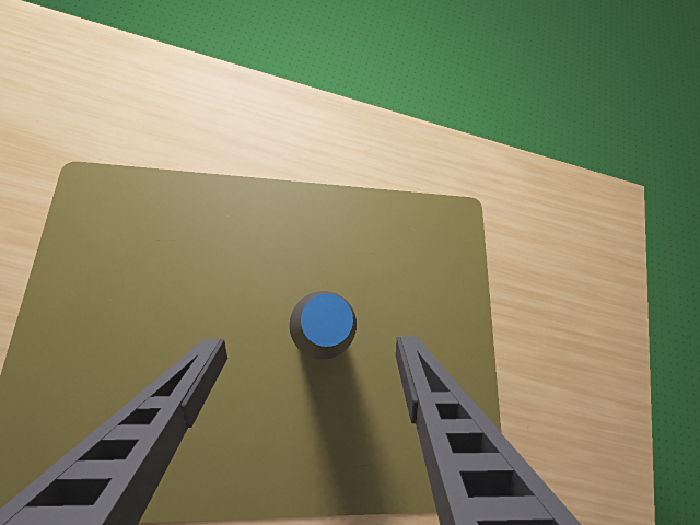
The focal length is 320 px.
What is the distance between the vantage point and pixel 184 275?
0.311 meters

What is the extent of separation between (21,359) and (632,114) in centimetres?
204.3

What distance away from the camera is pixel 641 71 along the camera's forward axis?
147.9 centimetres

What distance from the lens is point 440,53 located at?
4.412ft

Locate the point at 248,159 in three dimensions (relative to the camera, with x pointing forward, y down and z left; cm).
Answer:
(35.4, -11.5, 11.3)

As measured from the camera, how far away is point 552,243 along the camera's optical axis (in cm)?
37.8

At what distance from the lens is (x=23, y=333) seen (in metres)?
0.281

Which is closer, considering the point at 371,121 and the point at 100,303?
the point at 100,303

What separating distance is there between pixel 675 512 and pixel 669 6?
7.483ft

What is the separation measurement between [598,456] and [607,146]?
1.482 m

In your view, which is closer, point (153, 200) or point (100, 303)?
point (100, 303)

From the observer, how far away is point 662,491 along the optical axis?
1006 millimetres

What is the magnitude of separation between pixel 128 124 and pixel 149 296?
0.639 ft

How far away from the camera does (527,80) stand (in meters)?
1.371

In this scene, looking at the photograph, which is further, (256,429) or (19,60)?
(19,60)

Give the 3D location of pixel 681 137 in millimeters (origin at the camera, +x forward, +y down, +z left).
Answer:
(1407, -555, -1472)

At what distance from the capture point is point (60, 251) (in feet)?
0.991
